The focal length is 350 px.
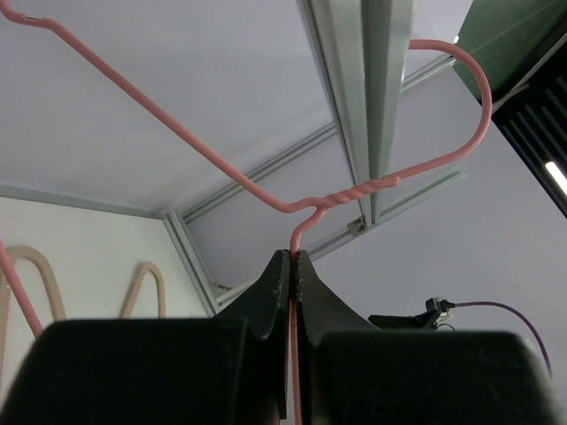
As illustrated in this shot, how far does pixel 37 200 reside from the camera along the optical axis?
1.968 feet

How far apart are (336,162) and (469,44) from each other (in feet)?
2.988

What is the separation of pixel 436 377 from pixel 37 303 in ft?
1.986

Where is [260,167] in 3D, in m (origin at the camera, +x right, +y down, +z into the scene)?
(-0.086, -0.138, 1.059)

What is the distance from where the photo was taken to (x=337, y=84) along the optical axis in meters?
0.135

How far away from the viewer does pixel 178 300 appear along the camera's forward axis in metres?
0.823

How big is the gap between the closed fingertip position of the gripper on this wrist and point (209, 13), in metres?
0.430

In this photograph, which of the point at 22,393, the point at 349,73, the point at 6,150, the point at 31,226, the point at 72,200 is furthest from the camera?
the point at 72,200

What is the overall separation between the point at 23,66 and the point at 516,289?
1.097m

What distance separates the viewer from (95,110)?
514 mm

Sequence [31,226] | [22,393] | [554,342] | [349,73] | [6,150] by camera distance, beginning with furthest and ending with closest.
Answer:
[554,342], [31,226], [6,150], [349,73], [22,393]

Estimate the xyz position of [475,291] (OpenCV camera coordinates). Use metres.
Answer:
(0.500, 0.210, 0.916)

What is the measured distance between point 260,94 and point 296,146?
0.371 metres

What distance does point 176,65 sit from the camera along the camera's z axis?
510mm

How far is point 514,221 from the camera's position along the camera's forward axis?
91.2 centimetres

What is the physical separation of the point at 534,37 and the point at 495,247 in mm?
1431

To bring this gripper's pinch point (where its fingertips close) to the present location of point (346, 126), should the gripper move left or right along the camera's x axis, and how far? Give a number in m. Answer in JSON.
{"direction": "right", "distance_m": 0.029}

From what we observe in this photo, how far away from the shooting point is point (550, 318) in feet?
2.863

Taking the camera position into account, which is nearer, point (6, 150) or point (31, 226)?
point (6, 150)

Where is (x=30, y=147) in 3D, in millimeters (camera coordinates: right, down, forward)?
(-390, -100, 518)

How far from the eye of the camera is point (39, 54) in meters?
0.394

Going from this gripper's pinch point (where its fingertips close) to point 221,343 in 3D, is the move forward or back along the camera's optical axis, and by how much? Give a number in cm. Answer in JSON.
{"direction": "back", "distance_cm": 11.6}

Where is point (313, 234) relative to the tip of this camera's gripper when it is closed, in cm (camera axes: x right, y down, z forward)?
(7.4, 4.4, 88.6)

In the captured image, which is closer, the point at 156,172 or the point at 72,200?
the point at 72,200

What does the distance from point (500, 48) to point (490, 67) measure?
202 mm

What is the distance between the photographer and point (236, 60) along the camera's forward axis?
56.1cm

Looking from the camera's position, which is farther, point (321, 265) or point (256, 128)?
point (321, 265)
